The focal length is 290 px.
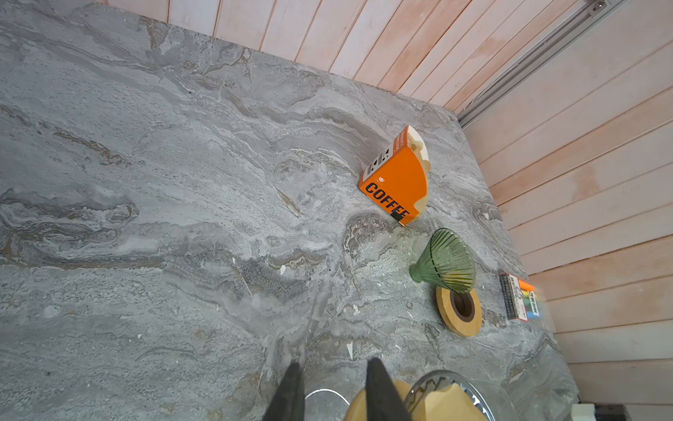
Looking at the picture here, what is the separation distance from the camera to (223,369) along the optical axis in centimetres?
29.5

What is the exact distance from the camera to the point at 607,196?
63.1 centimetres

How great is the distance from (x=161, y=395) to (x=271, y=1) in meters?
0.506

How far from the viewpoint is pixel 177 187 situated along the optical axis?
344 millimetres

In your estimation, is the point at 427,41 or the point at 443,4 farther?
the point at 427,41

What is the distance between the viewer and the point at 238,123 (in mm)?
428

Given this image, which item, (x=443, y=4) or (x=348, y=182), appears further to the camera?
(x=443, y=4)

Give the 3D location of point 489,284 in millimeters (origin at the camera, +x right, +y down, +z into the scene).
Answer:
(319, 145, 598)

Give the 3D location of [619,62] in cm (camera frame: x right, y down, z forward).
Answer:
(59.8, -29.1, 61.1)

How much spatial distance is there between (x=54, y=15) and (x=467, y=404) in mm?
582

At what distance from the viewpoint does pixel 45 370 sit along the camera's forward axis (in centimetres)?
23.1

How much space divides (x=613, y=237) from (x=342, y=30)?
699 millimetres

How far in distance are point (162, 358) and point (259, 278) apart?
119mm

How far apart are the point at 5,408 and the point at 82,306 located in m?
0.077

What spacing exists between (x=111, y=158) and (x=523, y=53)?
34.85 inches

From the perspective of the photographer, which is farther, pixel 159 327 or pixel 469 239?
pixel 469 239

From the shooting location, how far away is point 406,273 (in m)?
0.484

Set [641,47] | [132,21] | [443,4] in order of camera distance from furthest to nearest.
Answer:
1. [641,47]
2. [443,4]
3. [132,21]

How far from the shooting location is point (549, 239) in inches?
28.25

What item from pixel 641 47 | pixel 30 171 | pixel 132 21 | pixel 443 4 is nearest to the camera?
pixel 30 171

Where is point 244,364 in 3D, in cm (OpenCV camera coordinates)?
(-9.9, 15.4, 30.6)

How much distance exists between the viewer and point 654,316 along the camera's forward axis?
0.577 m

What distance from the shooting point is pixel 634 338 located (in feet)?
1.964
